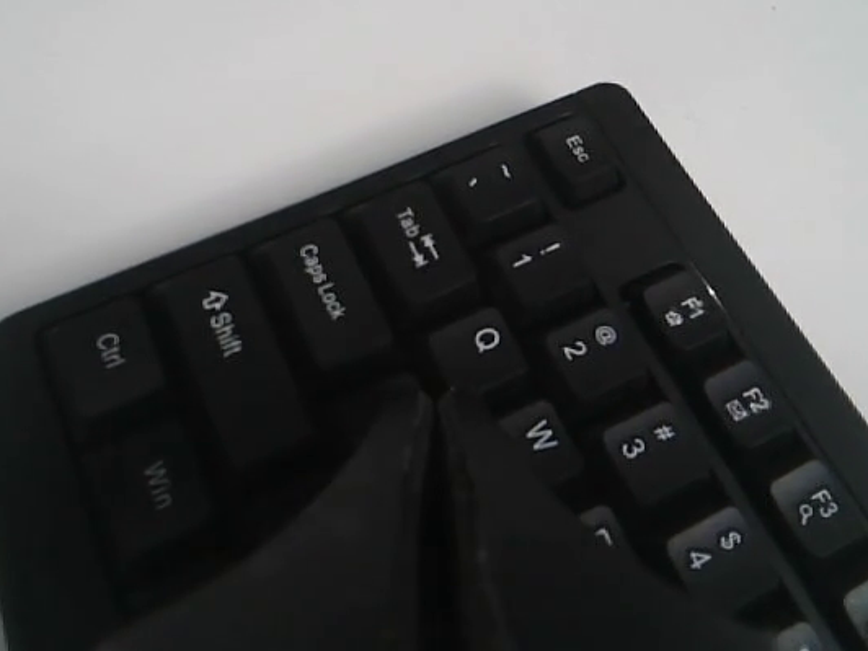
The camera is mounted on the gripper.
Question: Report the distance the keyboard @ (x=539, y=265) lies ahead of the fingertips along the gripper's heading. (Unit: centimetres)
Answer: Still 4cm.

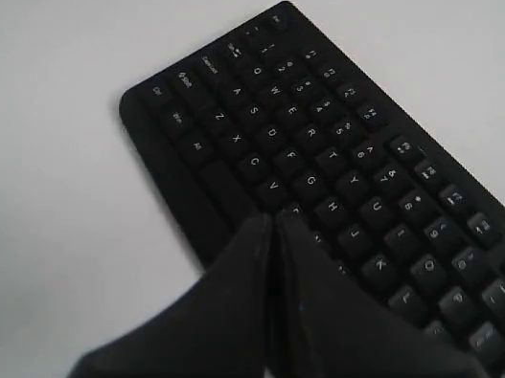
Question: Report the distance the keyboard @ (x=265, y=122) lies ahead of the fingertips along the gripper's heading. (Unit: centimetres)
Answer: Still 17cm.

